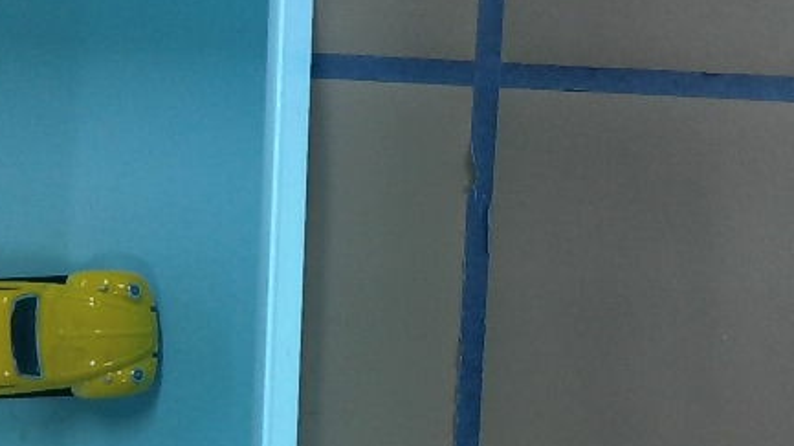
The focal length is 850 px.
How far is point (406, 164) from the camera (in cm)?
34.2
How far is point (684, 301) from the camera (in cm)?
34.4
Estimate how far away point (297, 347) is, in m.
0.330
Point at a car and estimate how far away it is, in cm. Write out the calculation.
Pixel: (77, 333)
Edges: (12, 278), (15, 397)
Span in the image = √((15 − 12)² + (397 − 278)²) = 119 px
True span ≈ 4.5 cm
Distance from the camera = focal length × true span ÷ span in the image = 850 × 4.5 ÷ 119 = 32.1 cm
